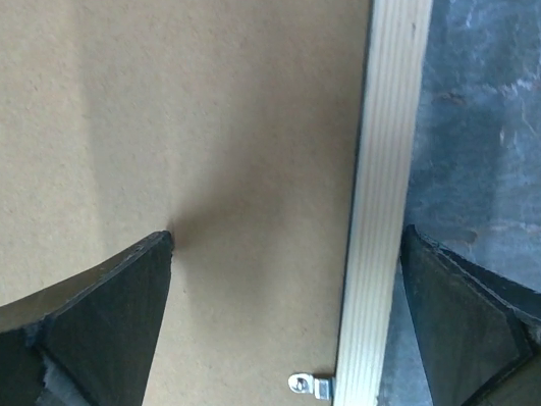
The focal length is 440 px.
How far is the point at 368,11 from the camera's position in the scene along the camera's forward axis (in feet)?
0.42

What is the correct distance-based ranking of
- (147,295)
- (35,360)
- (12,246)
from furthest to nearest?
1. (12,246)
2. (147,295)
3. (35,360)

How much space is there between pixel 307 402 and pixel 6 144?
146 mm

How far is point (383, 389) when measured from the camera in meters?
0.17

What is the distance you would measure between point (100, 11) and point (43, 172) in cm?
6.0

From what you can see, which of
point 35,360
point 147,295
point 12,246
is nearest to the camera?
point 35,360

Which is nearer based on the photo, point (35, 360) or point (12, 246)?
point (35, 360)

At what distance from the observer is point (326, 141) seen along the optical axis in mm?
142

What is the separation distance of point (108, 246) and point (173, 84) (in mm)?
64

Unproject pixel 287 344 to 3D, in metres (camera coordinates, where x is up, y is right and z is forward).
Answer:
(-0.052, 0.007, 0.165)

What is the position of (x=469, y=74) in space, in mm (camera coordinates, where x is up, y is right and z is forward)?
(40, 62, 132)

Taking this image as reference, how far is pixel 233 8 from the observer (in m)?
0.14

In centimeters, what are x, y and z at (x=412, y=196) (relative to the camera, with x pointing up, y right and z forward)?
(0.2, 4.8, 14.6)

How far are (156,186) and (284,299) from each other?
0.199 ft

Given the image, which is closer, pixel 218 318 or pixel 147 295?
pixel 147 295

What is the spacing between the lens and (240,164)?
0.15 m

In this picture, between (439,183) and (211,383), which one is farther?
(211,383)

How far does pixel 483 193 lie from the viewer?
14.2 cm

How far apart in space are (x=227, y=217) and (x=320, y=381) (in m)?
0.07

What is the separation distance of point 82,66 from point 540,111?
0.485 feet

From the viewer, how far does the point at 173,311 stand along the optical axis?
6.61 inches

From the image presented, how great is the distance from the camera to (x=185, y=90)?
0.14 metres

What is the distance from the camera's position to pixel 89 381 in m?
0.09
